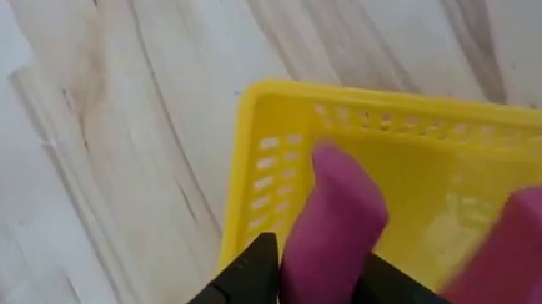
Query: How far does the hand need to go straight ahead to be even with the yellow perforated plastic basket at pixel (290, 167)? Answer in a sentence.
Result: The along-axis distance from the fingertips to the yellow perforated plastic basket at pixel (290, 167) works out to 5.7 cm.
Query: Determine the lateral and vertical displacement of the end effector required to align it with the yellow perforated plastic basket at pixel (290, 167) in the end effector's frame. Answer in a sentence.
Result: The planar move that aligns the end effector with the yellow perforated plastic basket at pixel (290, 167) is 0.1 cm left and 0.4 cm up.
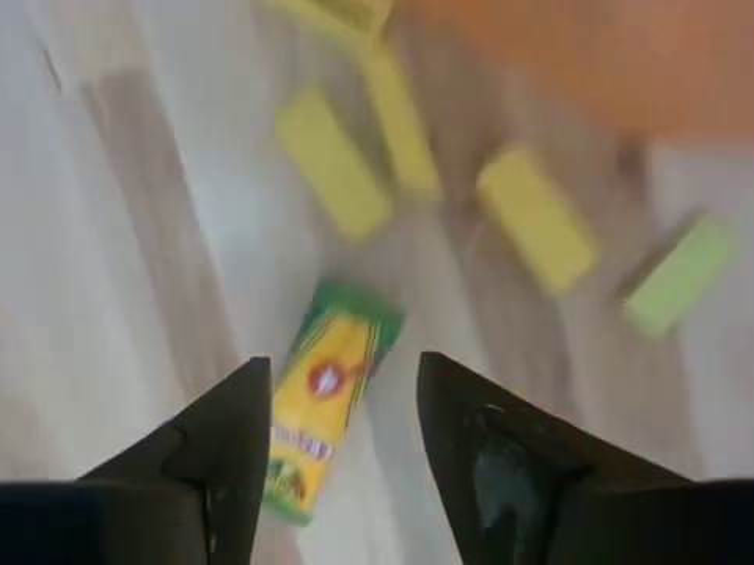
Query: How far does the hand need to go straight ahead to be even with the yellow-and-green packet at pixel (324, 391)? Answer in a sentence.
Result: The along-axis distance from the fingertips to the yellow-and-green packet at pixel (324, 391) works out to 7.2 cm.
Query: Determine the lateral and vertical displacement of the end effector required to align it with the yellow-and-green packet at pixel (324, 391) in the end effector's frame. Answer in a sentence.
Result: The planar move that aligns the end effector with the yellow-and-green packet at pixel (324, 391) is 0.2 cm left and 4.8 cm down.
